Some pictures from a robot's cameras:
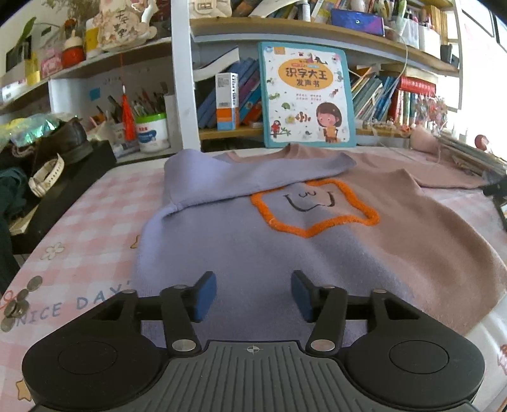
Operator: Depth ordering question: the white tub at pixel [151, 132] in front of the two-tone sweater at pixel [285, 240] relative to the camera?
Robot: no
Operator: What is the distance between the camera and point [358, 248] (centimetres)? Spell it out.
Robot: eighteen centimetres
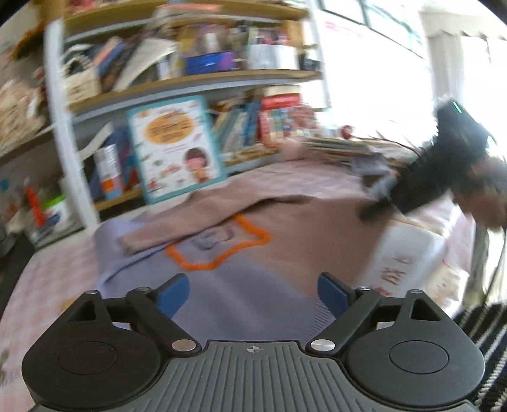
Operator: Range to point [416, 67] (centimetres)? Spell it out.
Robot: one hundred seventy-eight centimetres
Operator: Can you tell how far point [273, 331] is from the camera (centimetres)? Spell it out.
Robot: eighteen centimetres
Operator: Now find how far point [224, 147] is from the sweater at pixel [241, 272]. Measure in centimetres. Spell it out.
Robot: fifty-eight centimetres
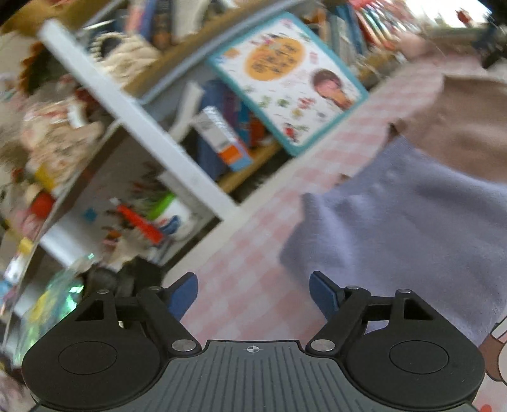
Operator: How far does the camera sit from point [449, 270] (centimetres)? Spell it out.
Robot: fourteen centimetres
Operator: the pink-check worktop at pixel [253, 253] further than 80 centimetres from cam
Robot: no
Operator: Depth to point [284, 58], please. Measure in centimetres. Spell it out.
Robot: forty-one centimetres
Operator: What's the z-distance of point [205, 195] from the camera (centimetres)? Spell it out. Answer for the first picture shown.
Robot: twenty-eight centimetres
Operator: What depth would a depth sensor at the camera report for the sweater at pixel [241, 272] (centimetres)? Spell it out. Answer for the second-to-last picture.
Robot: twenty-six centimetres
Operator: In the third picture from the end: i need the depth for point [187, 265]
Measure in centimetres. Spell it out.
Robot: nineteen centimetres
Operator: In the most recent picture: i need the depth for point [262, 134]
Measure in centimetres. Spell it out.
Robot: fifty centimetres
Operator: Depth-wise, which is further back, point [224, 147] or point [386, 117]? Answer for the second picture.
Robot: point [386, 117]
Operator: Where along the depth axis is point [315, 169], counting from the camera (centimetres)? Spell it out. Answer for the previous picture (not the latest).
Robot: sixty-four centimetres
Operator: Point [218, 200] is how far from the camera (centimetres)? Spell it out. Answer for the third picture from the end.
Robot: twenty-eight centimetres
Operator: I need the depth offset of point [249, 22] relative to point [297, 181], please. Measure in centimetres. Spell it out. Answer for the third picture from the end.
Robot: eight centimetres
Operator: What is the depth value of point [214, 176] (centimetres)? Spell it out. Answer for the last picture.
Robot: fifty-one centimetres
